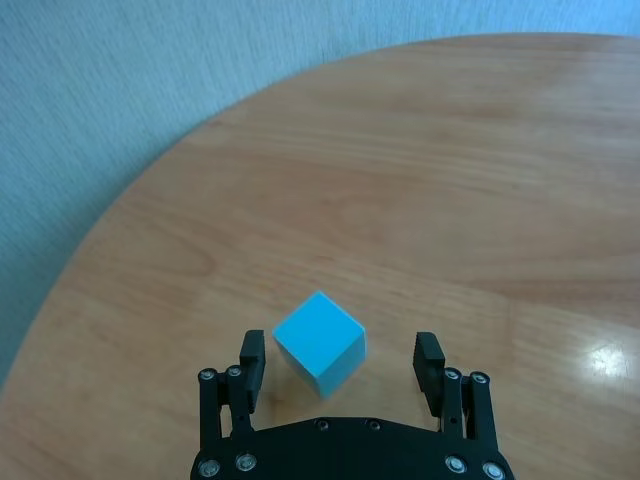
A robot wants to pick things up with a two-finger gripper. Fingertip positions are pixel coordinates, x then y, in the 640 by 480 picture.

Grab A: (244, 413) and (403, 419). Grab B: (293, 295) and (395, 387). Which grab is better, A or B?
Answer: B

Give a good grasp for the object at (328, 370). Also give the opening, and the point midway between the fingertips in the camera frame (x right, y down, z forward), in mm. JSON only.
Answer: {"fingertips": [[282, 394], [359, 316]], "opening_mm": 54, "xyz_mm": [4, 54, 192]}

